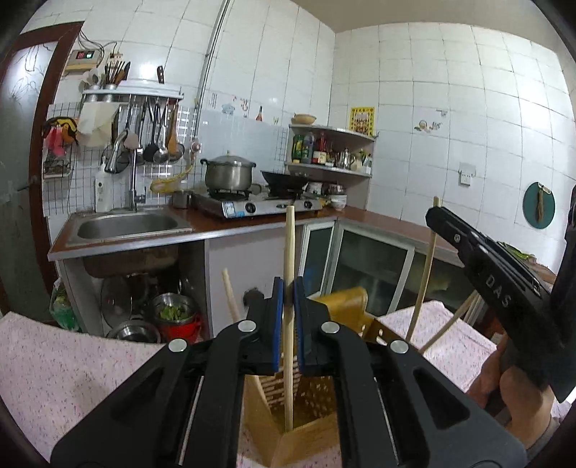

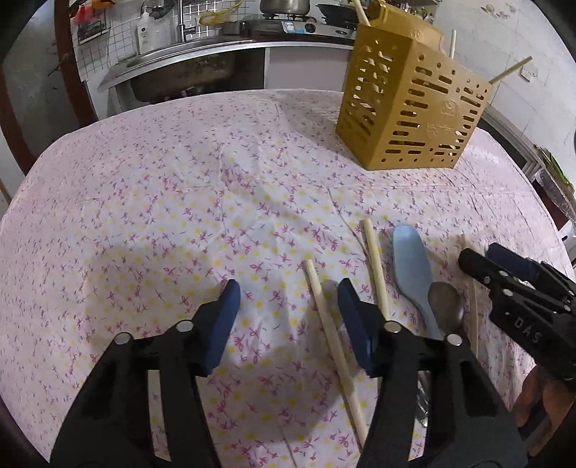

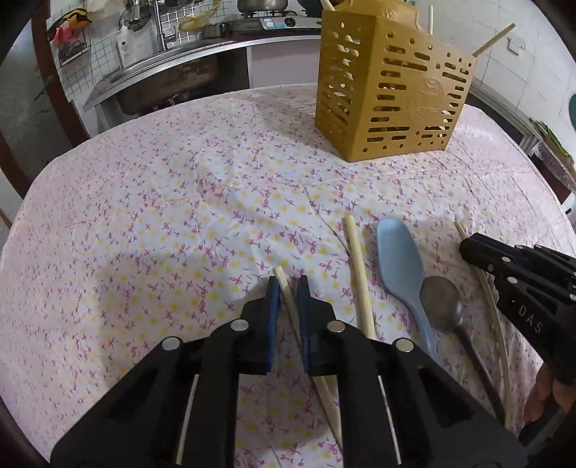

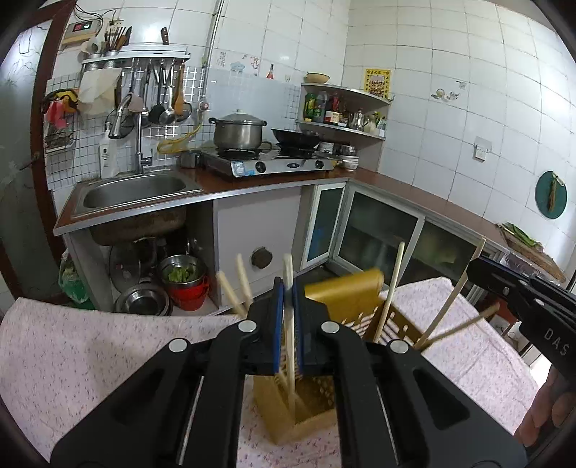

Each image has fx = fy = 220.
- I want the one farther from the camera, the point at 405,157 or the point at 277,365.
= point at 405,157
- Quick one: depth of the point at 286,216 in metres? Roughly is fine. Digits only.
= 1.2
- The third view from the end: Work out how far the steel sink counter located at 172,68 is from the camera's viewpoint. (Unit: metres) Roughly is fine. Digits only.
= 0.6
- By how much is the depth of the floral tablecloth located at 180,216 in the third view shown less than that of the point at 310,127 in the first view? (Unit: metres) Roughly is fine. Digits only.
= 1.5
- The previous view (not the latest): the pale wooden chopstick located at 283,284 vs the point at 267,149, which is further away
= point at 267,149
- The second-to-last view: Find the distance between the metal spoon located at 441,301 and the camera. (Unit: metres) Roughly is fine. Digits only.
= 0.1
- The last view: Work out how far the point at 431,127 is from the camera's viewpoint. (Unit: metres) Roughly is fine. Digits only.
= 1.3
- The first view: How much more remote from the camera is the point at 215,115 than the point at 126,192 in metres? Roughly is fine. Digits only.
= 0.3
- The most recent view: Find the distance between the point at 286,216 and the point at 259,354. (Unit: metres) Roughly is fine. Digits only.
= 1.2
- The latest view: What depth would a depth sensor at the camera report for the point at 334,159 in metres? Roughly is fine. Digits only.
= 1.5
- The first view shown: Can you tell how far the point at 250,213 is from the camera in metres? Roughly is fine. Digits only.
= 1.0
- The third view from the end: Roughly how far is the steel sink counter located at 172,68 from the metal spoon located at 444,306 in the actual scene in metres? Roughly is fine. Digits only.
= 0.9
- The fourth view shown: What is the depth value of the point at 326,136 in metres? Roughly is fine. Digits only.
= 1.8
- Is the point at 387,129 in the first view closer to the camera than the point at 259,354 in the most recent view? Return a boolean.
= false
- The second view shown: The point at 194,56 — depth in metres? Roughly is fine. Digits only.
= 0.5
